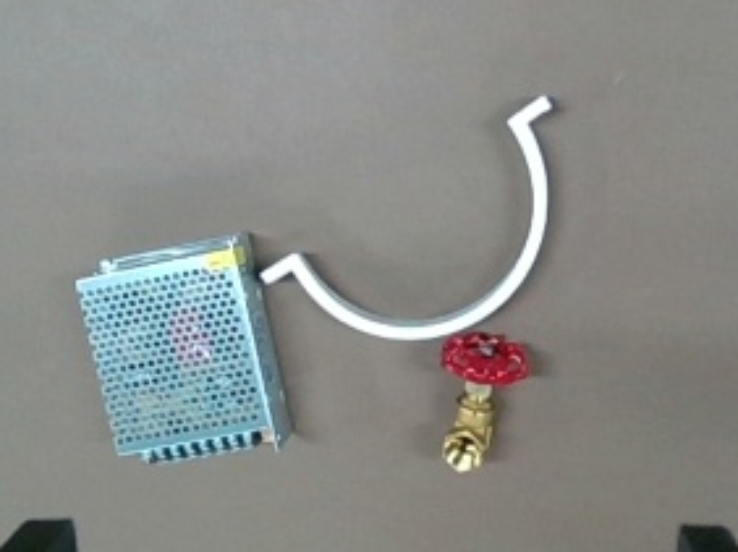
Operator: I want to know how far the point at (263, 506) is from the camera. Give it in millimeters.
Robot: 659 millimeters
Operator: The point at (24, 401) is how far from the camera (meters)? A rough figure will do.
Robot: 0.67 meters
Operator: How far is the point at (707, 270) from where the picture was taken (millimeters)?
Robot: 590 millimeters
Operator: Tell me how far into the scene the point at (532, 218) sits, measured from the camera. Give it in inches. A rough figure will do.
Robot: 23 inches
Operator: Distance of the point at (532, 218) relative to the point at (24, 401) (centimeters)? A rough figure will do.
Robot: 35 centimeters
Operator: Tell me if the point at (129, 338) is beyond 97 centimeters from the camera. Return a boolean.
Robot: false
